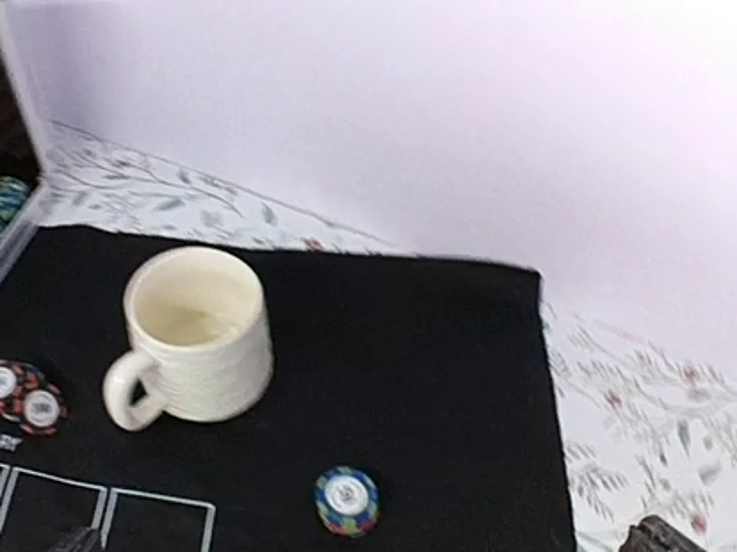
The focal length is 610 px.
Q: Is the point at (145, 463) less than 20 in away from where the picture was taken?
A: yes
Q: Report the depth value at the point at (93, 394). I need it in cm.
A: about 42.0 cm
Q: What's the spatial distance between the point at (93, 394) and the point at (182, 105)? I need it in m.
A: about 0.292 m
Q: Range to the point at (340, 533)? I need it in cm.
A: about 37.2 cm
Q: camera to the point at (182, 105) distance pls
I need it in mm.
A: about 558 mm
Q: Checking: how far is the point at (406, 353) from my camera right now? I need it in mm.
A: about 481 mm
